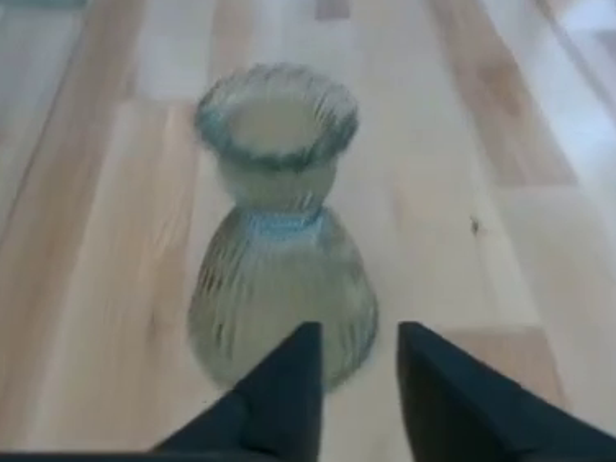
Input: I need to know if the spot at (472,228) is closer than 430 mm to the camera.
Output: yes
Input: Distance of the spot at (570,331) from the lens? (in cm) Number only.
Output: 19.5
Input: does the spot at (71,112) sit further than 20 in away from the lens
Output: no
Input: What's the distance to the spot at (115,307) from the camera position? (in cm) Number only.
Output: 20.1
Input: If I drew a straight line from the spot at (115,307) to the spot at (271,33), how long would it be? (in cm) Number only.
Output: 20.6
